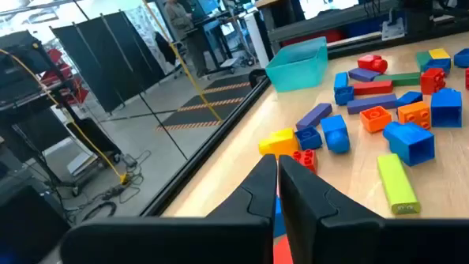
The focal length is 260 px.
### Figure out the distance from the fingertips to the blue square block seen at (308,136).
approx. 27.2 centimetres

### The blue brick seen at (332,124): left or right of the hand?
right

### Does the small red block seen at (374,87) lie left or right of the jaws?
right

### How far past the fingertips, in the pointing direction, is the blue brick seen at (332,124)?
approx. 24.2 centimetres

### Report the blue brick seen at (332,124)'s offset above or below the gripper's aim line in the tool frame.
down by 6.8 centimetres

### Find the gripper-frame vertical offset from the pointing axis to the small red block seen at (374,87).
down by 3.8 centimetres

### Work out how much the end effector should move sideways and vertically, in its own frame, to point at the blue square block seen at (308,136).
right by 6.7 centimetres; down by 8.8 centimetres

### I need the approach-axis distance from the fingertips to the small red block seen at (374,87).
approx. 35.4 centimetres

